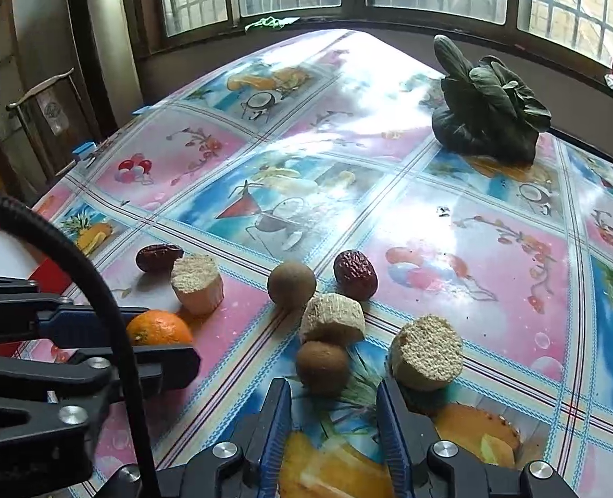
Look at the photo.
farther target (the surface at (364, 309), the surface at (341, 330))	the surface at (364, 309)
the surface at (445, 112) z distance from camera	302 millimeters
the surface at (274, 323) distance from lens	151 millimeters
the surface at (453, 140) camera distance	290 millimeters
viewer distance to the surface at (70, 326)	105 millimeters
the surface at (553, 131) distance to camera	376 millimeters
